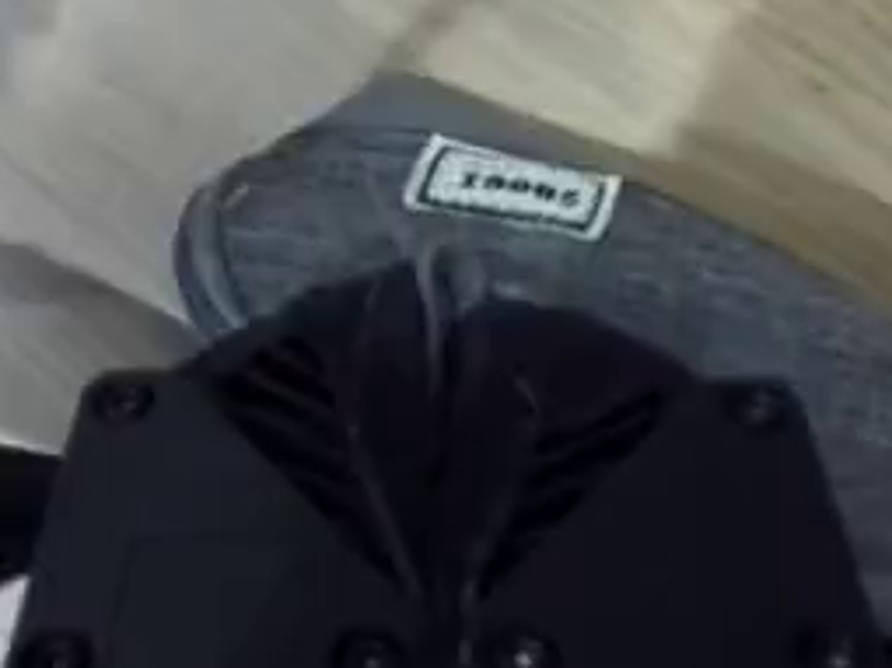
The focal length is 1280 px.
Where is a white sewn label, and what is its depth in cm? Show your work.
Pixel: (508, 187)
Edge pixels: (410, 169), (613, 206)
Span in pixels = √((613 − 410)² + (206 − 169)²) = 206 px
True span ≈ 3.4 cm
Depth = focal length × true span ÷ span in pixels = 1280 × 3.4 ÷ 206 = 21.1 cm
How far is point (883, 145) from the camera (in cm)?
25.7
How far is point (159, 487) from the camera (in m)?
0.15
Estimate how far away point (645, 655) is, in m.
0.12
